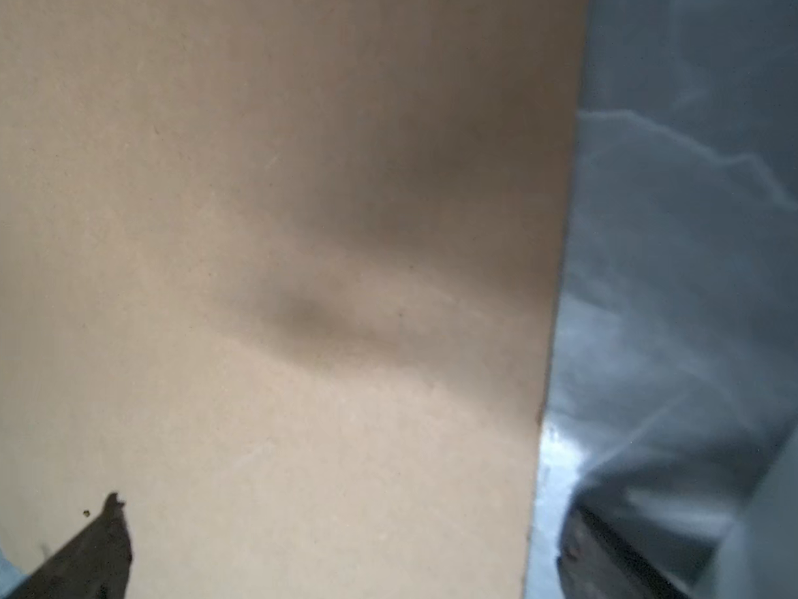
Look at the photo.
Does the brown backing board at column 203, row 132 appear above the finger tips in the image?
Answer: Yes.
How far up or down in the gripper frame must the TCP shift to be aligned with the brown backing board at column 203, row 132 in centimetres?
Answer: Up 7.0 cm.
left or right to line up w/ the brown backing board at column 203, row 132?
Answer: Left.
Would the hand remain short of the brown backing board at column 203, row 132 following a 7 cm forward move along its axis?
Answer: No.
